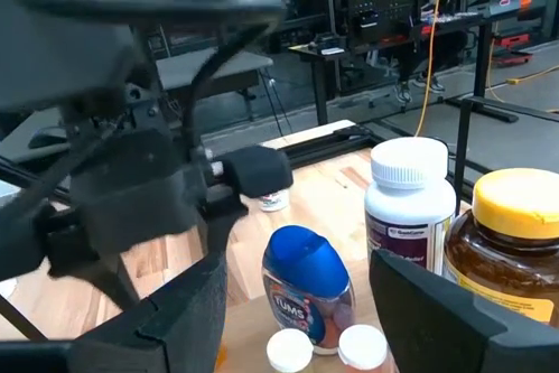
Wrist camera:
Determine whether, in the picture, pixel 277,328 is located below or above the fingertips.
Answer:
below
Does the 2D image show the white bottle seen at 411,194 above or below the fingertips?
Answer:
above
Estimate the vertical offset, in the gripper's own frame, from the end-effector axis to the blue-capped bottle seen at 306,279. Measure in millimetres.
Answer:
71 millimetres down
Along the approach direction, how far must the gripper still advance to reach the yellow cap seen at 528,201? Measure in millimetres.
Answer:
approx. 62 millimetres
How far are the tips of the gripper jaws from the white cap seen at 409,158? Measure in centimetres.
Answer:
approx. 16.2 centimetres
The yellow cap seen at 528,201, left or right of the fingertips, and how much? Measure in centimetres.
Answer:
10.9 centimetres right
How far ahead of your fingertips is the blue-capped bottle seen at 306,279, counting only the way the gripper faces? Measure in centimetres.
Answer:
approx. 10.4 centimetres
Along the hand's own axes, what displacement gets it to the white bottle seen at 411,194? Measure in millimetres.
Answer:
84 millimetres right / 24 millimetres down / 133 millimetres forward
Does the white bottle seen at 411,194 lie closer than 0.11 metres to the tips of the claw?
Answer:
no
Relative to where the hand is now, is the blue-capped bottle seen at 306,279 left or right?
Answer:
right
